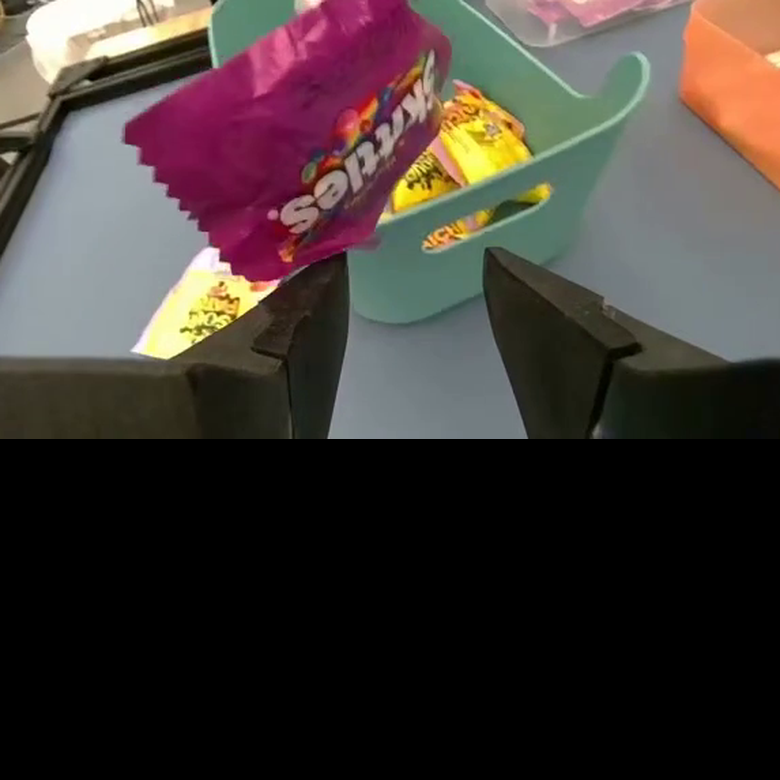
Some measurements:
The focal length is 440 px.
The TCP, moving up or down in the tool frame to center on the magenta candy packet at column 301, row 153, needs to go 35 millimetres up.
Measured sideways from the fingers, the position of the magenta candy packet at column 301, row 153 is 25 millimetres to the left.
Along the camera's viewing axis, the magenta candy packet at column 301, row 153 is 83 millimetres out.
